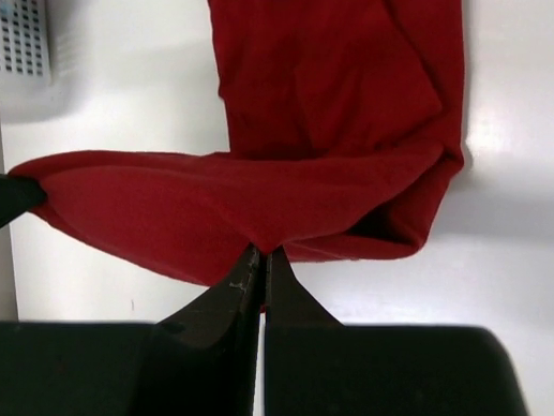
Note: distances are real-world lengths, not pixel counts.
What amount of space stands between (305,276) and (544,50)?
0.747 feet

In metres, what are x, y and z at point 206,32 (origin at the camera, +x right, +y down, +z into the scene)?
(-0.064, -0.160, 0.379)

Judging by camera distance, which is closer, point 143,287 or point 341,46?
point 341,46

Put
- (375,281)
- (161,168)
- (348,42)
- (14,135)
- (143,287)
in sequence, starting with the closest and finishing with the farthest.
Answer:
1. (161,168)
2. (348,42)
3. (375,281)
4. (143,287)
5. (14,135)

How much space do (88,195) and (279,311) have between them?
0.543 feet

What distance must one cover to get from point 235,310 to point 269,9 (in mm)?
284

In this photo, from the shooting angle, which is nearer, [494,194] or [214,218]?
[214,218]

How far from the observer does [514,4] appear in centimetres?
24.1

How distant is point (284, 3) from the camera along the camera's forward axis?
1.010ft

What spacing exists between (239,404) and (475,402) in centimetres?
4.1

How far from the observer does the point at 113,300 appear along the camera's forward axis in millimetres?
520

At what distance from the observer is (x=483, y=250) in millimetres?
270

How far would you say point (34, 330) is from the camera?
0.113 feet

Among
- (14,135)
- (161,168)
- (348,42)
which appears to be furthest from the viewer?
(14,135)

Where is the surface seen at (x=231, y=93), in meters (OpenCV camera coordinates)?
(-0.037, -0.094, 0.344)

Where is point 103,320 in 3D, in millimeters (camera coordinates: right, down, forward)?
(-220, 142, 537)

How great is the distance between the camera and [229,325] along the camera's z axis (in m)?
0.078

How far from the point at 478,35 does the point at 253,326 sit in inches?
9.98

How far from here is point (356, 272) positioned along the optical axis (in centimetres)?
32.5

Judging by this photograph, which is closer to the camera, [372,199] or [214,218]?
[214,218]

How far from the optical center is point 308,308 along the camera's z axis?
0.089 meters

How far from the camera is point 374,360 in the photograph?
3.2 cm

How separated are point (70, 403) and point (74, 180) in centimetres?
21.5
